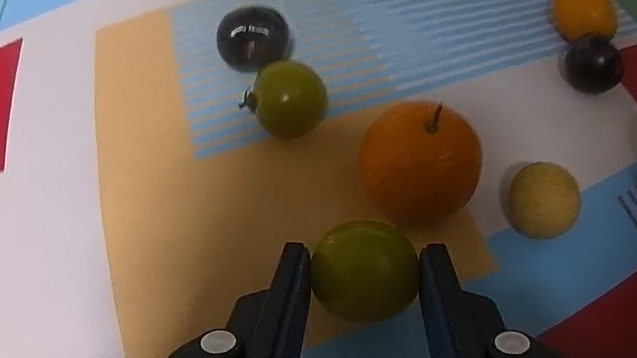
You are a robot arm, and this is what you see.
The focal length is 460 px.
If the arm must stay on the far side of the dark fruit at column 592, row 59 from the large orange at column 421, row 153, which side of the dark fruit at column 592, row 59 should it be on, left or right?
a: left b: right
b

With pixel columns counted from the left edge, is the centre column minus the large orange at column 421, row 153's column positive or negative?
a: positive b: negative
b

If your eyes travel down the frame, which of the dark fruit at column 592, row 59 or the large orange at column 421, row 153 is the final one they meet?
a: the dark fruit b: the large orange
b

